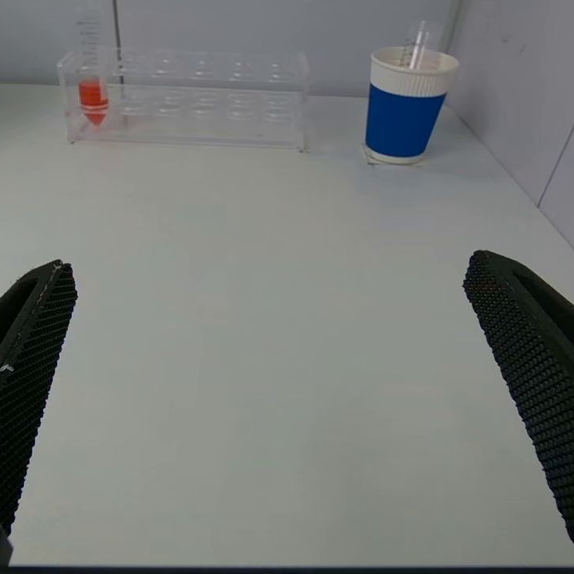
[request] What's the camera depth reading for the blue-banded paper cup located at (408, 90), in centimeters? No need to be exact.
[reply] 45 cm
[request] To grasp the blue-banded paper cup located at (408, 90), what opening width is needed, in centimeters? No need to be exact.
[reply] 6 cm
